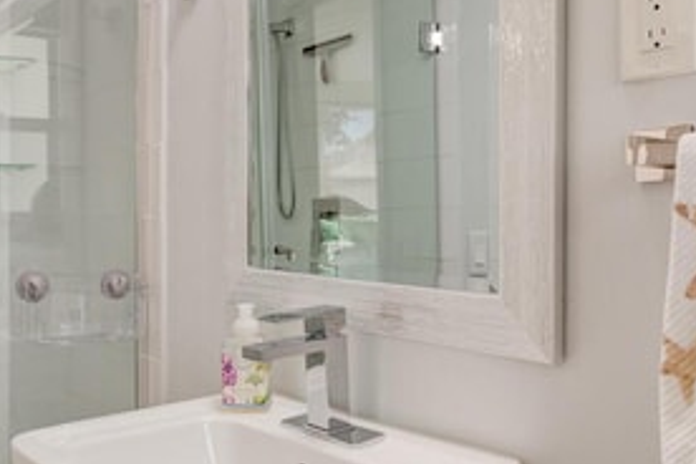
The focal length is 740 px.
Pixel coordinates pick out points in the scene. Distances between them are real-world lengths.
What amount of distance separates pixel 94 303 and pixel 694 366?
4.49 feet

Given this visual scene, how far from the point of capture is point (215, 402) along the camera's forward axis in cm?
135

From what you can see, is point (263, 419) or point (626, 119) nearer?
point (626, 119)

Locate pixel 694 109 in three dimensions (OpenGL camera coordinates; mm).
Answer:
(381, 138, -880)

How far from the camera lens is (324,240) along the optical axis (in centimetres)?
135

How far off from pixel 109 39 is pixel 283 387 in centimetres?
96

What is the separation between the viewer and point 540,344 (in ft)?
3.26

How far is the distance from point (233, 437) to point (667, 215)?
0.76 meters

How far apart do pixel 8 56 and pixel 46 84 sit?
11cm

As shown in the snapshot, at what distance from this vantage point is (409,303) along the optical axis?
3.84ft

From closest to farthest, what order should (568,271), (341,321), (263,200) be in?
(568,271)
(341,321)
(263,200)

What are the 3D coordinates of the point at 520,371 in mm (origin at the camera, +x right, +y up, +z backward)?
(226, -188, -1042)

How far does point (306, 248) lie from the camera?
1.38m

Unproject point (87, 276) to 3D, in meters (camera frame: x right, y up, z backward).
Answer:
(-0.64, -0.11, -1.75)

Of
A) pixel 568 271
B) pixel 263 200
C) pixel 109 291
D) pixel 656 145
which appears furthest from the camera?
pixel 109 291

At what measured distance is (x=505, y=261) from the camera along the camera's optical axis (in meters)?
1.03

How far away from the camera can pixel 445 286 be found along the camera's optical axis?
44.7 inches

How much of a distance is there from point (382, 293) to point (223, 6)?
72 cm

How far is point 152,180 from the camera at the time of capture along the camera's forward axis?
178 centimetres

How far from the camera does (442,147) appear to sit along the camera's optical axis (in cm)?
114

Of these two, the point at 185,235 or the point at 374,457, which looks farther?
the point at 185,235

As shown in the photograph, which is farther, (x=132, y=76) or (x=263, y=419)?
(x=132, y=76)

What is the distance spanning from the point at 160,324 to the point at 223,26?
723 mm
